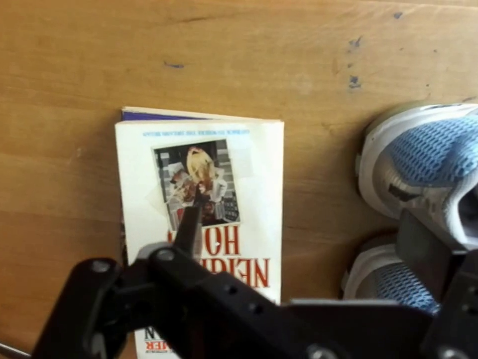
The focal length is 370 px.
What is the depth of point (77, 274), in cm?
10.5
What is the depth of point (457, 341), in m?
0.073
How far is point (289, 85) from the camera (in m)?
0.263
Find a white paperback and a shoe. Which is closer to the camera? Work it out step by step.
White paperback: at (200, 160), depth ≈ 23.3 cm
Shoe: at (451, 162), depth ≈ 18.2 cm
Depths: 18.2 < 23.3
Answer: shoe
